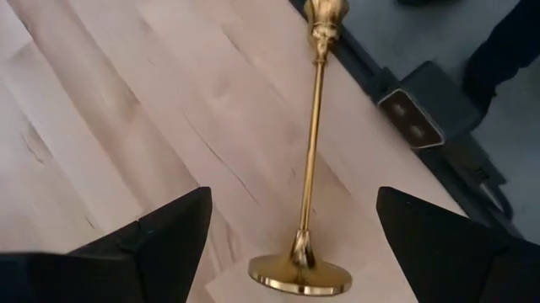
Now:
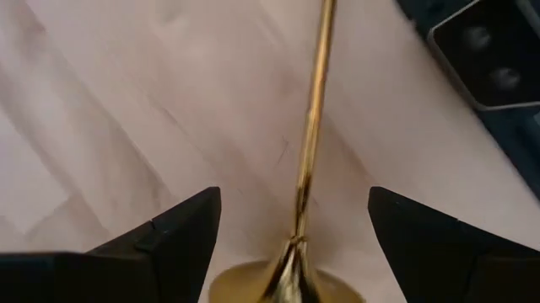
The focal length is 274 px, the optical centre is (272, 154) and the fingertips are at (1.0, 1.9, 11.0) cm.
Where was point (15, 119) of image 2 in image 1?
[112, 155]
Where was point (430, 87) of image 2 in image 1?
[383, 135]
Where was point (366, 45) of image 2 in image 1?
[342, 110]
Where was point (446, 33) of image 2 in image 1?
[385, 105]
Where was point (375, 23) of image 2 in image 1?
[347, 98]
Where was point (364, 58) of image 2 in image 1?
[341, 118]
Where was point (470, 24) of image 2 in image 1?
[394, 102]
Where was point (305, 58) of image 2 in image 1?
[305, 119]
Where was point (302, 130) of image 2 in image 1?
[304, 164]
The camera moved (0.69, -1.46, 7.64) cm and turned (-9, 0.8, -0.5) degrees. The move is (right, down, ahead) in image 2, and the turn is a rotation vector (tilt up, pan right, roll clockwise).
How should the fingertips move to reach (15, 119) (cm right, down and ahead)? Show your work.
Same point in image 1: (112, 155)
Lens distortion: small
With the camera's turn undone = (112, 155) rotated by (9, -0.8, 0.5) degrees = (105, 110)
Shift in x = 105 - 15 = 90 px
Pixels from centre = 105 - 272 = -167 px
Depth = (focal length * move right - pixels from centre * move ahead) / shift = (274 * 0.69 - (-167) * 7.64) / 90 = (189.06 - (-1275.88)) / 90 = 1464.94 / 90 = 16.3 cm
Right of the camera ~ -15.5 cm
Down from the camera ~ -2.1 cm
Offset = (right, down, depth) - fingertips = (-15.5, -2.1, 16.3) - (1.0, 1.9, 11.0) = (-16.5, -4.0, 5.3) cm
Is that point where the fingertips would close? no
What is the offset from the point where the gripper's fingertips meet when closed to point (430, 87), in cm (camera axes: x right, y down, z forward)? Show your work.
Same point in image 1: (383, 135)
Lens distortion: small
With the camera's turn undone = (383, 135) rotated by (9, -0.8, 0.5) degrees = (381, 92)
Shift in x = 381 - 430 = -49 px
Pixels from centre = 381 - 272 = 109 px
Depth = (focal length * move right - pixels from centre * move ahead) / shift = (274 * 0.69 - 109 * 7.64) / (-49) = (189.06 - 832.76) / (-49) = -643.7 / (-49) = 13.1 cm
Right of the camera = (x - centre x) * depth / focal length = (430 - 272) * 13.1 / 274 = 7.6 cm
Down from the camera = (y - centre y) * depth / focal length = (87 - 154) * 13.1 / 274 = -3.2 cm
Offset = (right, down, depth) - fingertips = (7.6, -3.2, 13.1) - (1.0, 1.9, 11.0) = (6.6, -5.1, 2.1) cm
Is that point where the fingertips would close? no
